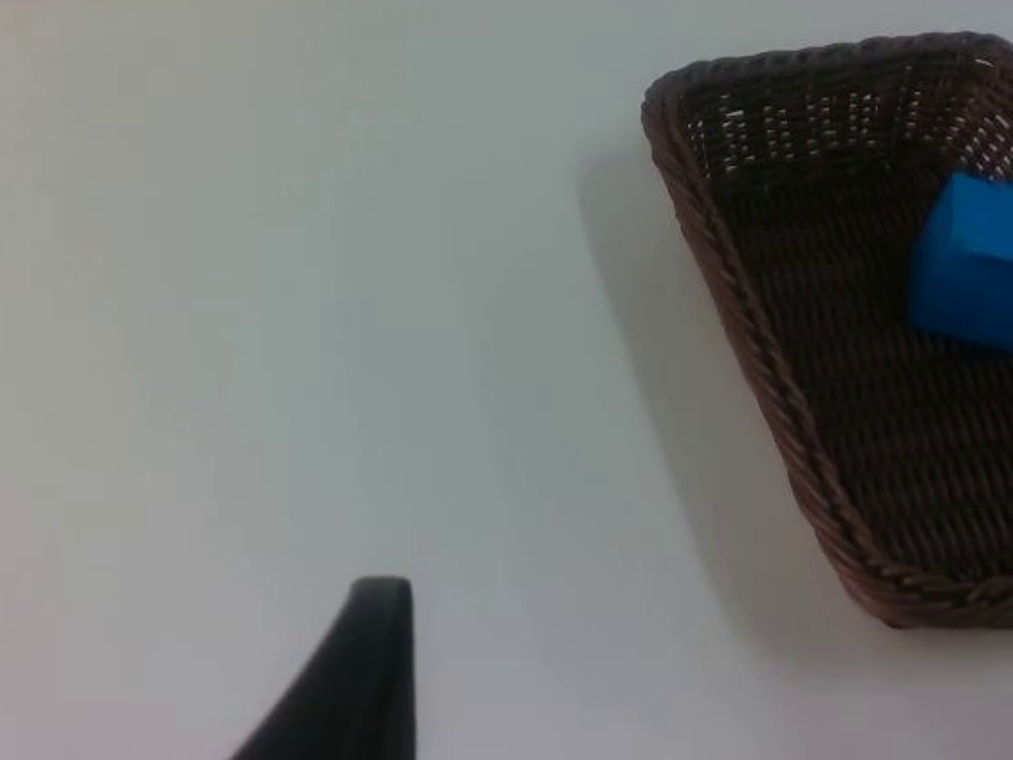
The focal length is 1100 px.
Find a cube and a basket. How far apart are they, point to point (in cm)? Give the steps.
Cube: pixel (963, 264), depth ≈ 45.8 cm
Basket: pixel (833, 60), depth ≈ 53.8 cm
Difference in the image plane ≈ 10.7 cm
Depth difference = 53.8 - 45.8 = 8.0 cm
Total distance = √(difference in the image plane² + depth difference²) = √(10.7² + 8.0²) = 13.4 cm
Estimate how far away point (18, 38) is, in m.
0.69
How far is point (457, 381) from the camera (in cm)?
50.2
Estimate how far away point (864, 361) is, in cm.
49.1
